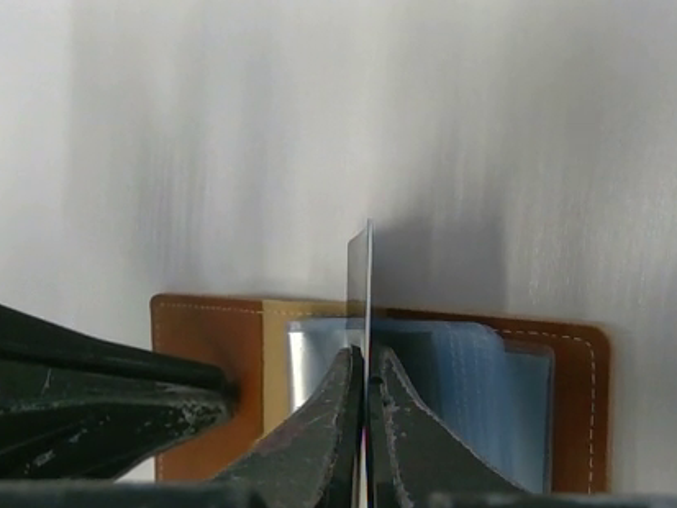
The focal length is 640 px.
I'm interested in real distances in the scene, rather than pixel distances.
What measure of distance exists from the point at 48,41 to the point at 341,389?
0.227 metres

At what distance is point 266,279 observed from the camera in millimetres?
197

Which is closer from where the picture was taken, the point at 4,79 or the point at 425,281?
the point at 425,281

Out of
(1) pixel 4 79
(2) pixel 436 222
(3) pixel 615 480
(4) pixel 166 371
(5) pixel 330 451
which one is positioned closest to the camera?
(5) pixel 330 451

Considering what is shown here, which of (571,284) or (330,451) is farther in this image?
(571,284)

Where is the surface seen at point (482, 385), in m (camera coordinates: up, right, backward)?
(-0.030, 0.033, -0.145)

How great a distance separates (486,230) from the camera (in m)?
0.149

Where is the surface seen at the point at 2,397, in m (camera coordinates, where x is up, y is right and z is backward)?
(-0.033, -0.077, -0.152)

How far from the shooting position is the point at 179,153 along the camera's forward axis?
0.723ft

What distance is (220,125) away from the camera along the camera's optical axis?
20.6 cm

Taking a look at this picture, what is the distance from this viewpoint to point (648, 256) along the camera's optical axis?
12.5cm

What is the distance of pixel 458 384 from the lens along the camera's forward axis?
0.488 ft

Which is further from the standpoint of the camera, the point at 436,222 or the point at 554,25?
the point at 436,222

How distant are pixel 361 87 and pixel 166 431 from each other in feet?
0.369

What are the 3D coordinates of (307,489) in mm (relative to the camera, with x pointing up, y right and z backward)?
(-27, -3, -72)

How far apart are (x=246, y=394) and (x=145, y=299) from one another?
62mm

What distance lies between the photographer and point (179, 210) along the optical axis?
0.222m

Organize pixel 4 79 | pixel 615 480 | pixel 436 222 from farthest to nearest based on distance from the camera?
pixel 4 79 > pixel 436 222 > pixel 615 480

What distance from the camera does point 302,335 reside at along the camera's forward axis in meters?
0.178

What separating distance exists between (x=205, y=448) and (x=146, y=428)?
1.39 inches

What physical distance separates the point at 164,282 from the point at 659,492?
0.169 m

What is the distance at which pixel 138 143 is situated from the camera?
23.5 cm
